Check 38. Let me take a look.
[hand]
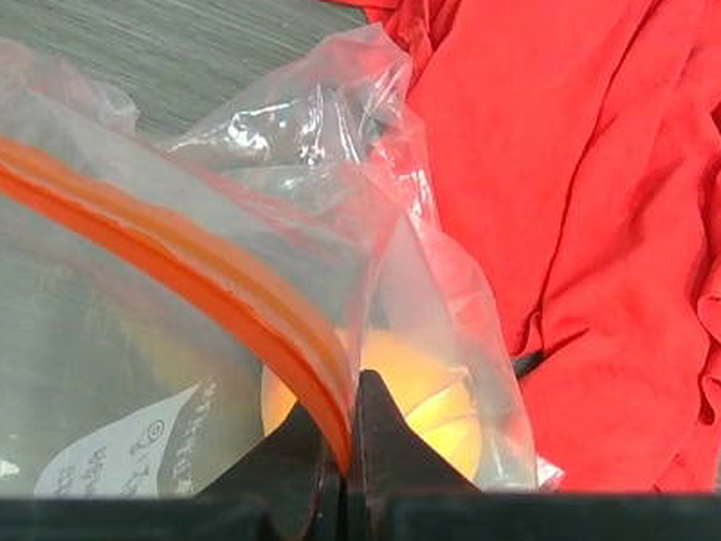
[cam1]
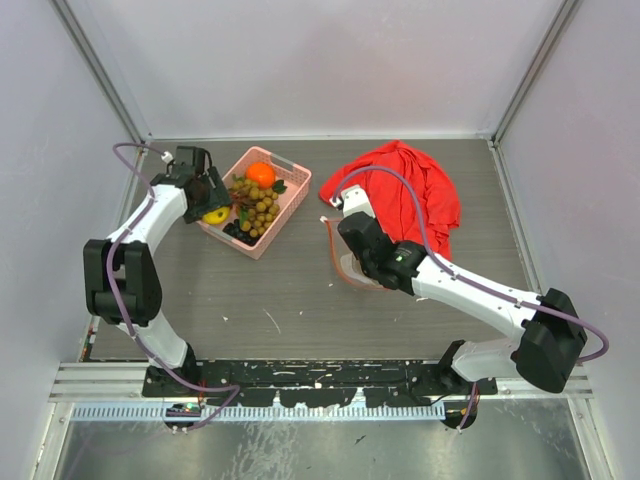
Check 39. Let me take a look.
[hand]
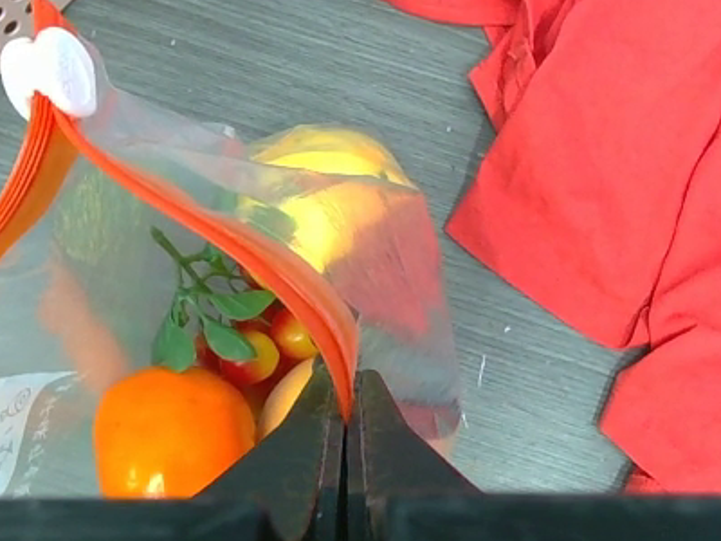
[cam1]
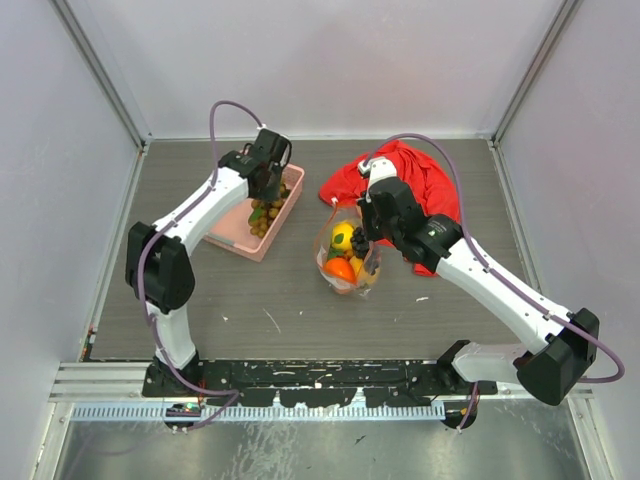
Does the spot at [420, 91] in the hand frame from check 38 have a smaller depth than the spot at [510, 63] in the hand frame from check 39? Yep.
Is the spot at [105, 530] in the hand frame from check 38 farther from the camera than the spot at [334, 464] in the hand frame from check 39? Nope.
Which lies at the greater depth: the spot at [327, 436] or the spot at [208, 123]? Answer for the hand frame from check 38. The spot at [208, 123].
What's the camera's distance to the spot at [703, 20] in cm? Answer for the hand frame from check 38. About 37.0 cm.
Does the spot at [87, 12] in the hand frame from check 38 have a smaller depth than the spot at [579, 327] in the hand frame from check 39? Yep.
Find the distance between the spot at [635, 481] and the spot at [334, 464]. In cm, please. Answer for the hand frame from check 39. About 29.8 cm.
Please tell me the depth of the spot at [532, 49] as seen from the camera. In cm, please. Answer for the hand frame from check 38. About 32.8 cm.
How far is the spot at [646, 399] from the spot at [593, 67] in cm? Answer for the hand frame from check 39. About 16.2 cm.
